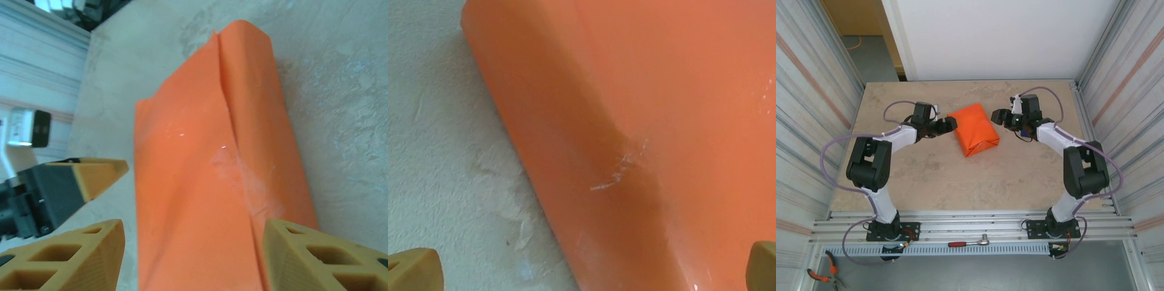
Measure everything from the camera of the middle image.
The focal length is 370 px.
Relative to the gripper's current aim, how far over and up or down is the paper @ (x=686, y=92)?
Answer:
3.2 centimetres to the right / 2.8 centimetres up
depth of the paper @ (x=686, y=92)
Answer:
about 12.5 centimetres
